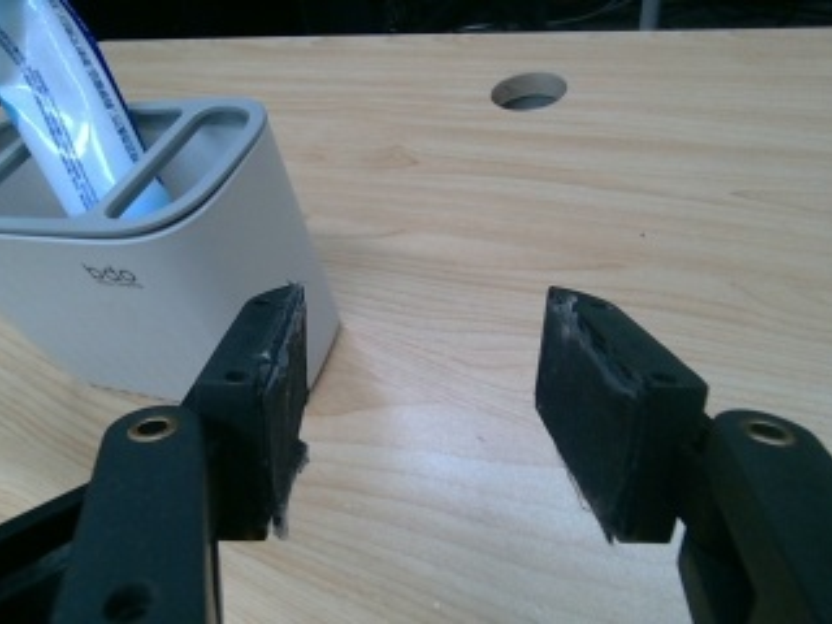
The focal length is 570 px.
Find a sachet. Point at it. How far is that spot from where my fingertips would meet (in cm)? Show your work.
Where the fingertips would meet: pixel (423, 344), depth ~ 11.2 cm
Sachet: pixel (55, 89), depth ~ 20.7 cm
Ahead = object depth - fingertip depth = 20.7 - 11.2 = 9.5 cm
Right of the fingertips ~ -12.8 cm
Down from the fingertips ~ -8.8 cm
Distance = sqrt(ahead**2 + right**2 + down**2) = sqrt(9.5**2 + (-12.8)**2 + (-8.8)**2) = 18.2 cm
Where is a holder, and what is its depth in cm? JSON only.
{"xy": [152, 279], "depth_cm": 18.0}
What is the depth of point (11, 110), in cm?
21.3
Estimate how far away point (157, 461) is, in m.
0.063
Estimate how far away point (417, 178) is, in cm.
34.2
